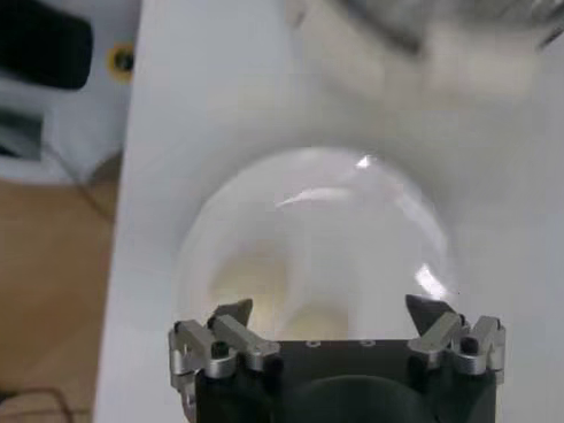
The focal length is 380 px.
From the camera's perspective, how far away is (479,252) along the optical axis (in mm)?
454

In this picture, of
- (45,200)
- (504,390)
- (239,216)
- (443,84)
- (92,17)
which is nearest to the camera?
(443,84)

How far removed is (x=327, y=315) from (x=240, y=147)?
21.5 centimetres

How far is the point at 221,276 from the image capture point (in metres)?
0.42

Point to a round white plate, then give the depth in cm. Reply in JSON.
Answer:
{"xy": [323, 206], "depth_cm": 42.9}

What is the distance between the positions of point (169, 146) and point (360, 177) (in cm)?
21.1

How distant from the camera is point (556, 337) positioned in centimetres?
46.6

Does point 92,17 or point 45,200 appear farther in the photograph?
point 45,200

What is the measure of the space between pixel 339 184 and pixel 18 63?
2.743 ft

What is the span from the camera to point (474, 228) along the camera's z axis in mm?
453

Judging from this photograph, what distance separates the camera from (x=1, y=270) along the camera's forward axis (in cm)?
115.7

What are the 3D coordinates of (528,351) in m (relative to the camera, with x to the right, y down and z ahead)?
(0.324, 0.183, 0.463)

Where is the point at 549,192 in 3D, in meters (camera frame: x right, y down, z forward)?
(0.349, -0.025, 0.462)

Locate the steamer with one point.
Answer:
(484,12)

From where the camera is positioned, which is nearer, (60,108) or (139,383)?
(139,383)

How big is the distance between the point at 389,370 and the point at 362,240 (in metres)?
0.30

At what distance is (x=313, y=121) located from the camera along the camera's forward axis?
0.43m

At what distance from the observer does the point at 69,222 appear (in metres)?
1.17

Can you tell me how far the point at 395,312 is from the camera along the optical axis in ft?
1.44
